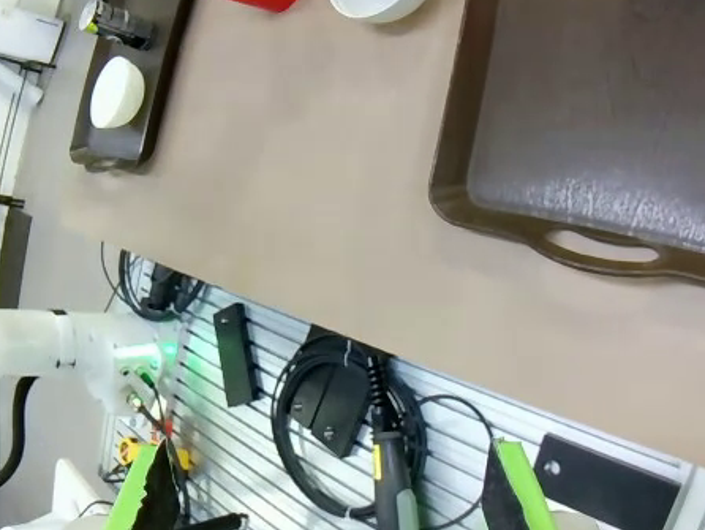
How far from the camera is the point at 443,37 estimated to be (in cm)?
49.3

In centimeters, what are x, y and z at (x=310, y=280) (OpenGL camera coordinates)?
(-4.1, -1.6, -56.7)

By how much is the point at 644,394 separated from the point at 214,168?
1.768 feet

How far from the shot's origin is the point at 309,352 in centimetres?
72.8

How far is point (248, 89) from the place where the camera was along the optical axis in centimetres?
66.0

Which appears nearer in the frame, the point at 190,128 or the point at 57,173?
the point at 190,128

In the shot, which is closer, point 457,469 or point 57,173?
point 457,469

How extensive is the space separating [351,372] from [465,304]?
26.5cm

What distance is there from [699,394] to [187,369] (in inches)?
30.93

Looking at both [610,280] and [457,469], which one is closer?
[610,280]

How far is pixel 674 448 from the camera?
0.338 m

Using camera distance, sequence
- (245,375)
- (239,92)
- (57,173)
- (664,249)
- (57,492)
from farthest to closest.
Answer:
1. (57,173)
2. (57,492)
3. (245,375)
4. (239,92)
5. (664,249)

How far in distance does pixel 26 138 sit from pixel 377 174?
13.033ft

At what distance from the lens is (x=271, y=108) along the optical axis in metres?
0.629

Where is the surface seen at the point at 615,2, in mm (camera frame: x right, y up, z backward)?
(208, 207, -387)

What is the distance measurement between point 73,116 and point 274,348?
115.49 inches

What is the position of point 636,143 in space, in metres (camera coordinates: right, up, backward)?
(0.205, 0.089, -0.375)

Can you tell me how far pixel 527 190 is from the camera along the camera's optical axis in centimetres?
43.0

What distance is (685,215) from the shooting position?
350 millimetres

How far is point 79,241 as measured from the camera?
2.852 m

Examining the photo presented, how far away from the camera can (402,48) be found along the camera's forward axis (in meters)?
0.522

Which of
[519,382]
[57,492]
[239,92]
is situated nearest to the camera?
[519,382]

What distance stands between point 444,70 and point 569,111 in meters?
0.127
